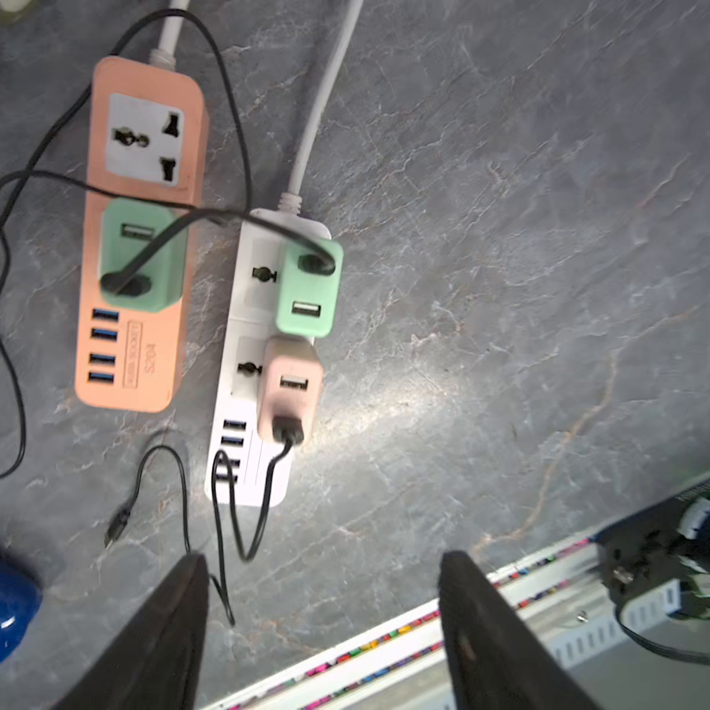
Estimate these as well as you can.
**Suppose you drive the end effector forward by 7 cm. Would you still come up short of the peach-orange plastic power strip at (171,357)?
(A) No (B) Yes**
B

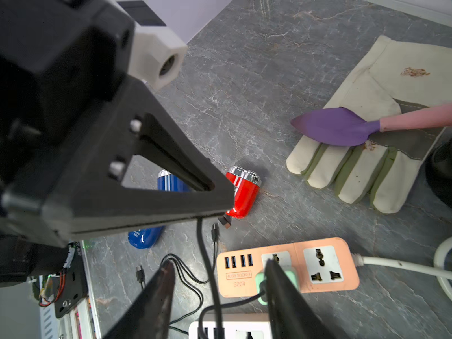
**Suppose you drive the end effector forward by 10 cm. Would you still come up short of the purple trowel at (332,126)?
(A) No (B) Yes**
B

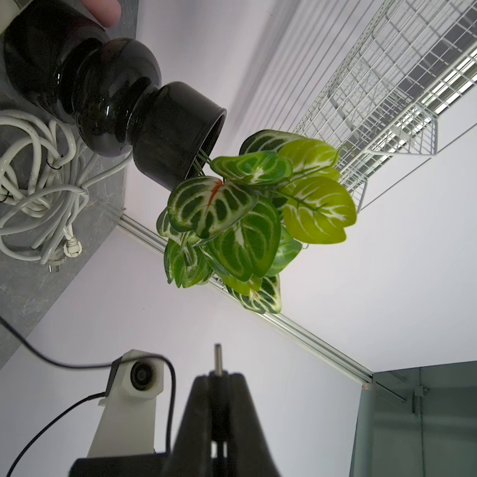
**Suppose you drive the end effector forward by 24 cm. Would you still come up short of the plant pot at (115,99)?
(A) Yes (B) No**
B

